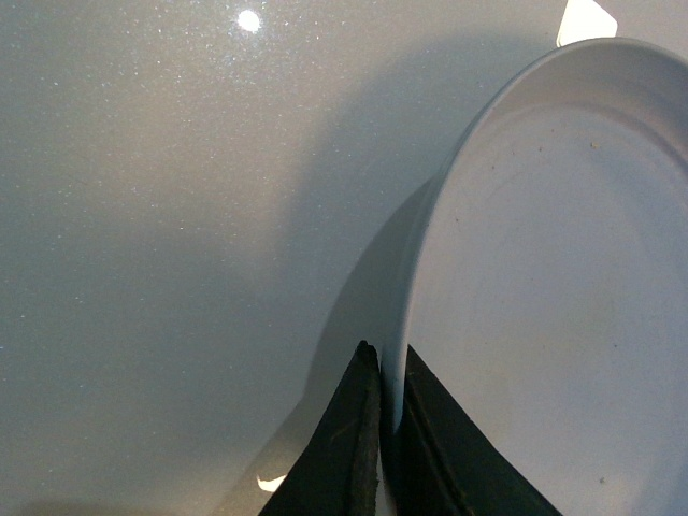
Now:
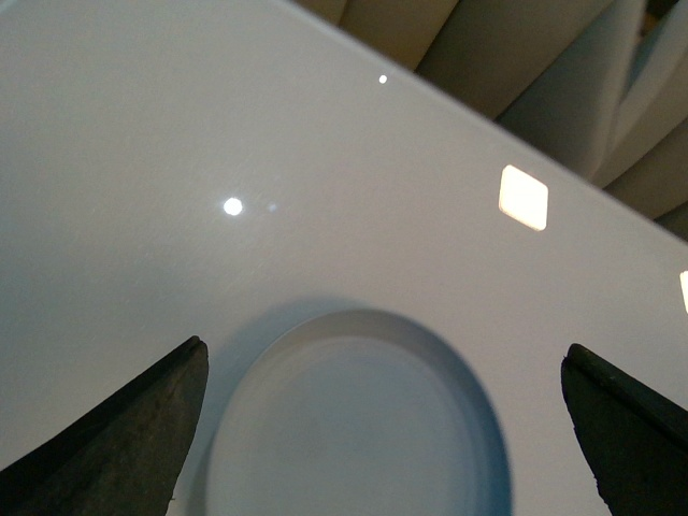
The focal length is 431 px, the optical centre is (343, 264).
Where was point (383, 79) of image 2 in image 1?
out of view
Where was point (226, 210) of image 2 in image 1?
out of view
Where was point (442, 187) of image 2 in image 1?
out of view
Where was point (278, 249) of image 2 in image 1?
out of view
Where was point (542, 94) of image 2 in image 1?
out of view
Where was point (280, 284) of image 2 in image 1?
[457, 0]
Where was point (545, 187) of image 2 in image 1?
out of view
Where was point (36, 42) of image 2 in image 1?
out of view
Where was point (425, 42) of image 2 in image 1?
out of view
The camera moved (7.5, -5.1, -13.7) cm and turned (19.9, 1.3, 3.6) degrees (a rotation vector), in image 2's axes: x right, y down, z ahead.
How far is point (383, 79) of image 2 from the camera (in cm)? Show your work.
Same point in image 1: out of view, so can't triangulate
Depth by eye ≈ 46.2 cm
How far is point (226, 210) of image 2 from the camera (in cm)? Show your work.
Same point in image 1: out of view, so can't triangulate
Depth by eye ≈ 31.5 cm
